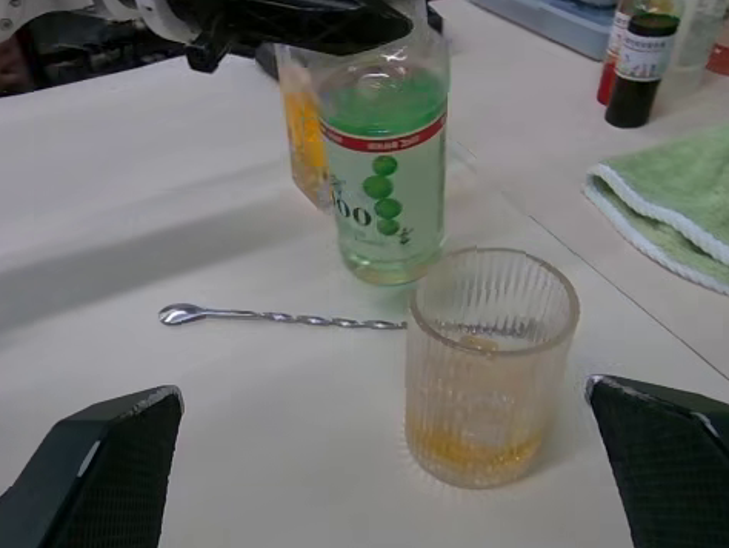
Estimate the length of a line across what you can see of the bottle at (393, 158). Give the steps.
Actual span ≈ 12.8 cm
Endpoints: (377, 50), (412, 278)
Span in the image = √((412 − 377)² + (278 − 50)²) = 231 px
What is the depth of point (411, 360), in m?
0.27
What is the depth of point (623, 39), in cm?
49.9
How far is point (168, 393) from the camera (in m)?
0.10
